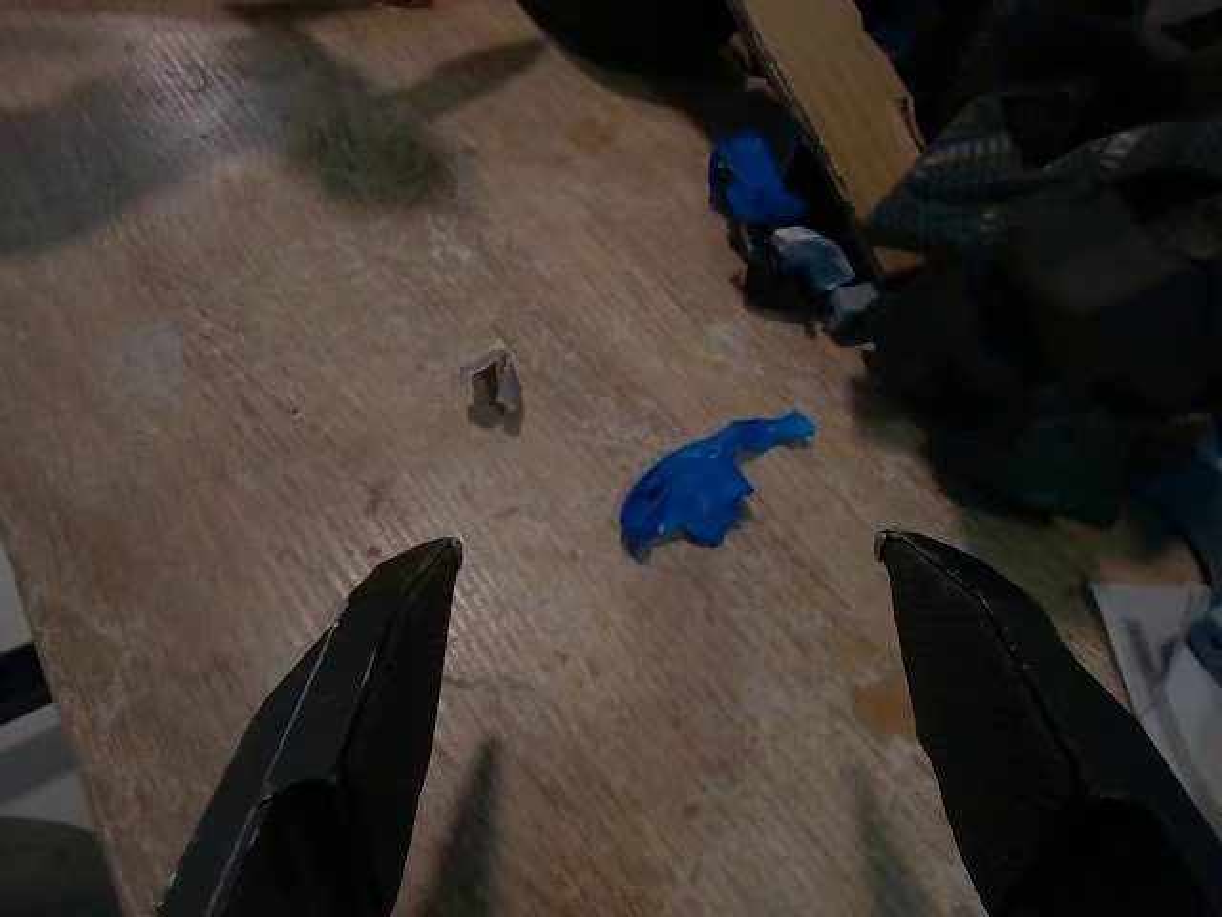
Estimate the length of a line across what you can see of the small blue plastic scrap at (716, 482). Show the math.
Actual size ≈ 2.0 cm
Edges: (681, 447), (742, 508)
Size in the image = √((742 - 681)² + (508 - 447)²) = 86 px
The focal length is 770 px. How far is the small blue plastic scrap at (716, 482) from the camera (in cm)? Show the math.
Depth = focal length × actual size / size in the image = 770 × 2.0 / 86 = 17.9 cm
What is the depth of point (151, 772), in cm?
13.5
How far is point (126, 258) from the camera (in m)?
0.206
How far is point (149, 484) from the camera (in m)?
0.169
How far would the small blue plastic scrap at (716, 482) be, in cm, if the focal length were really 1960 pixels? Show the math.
Depth = focal length × actual size / size in the image = 1960 × 2.0 / 86 = 45.6 cm
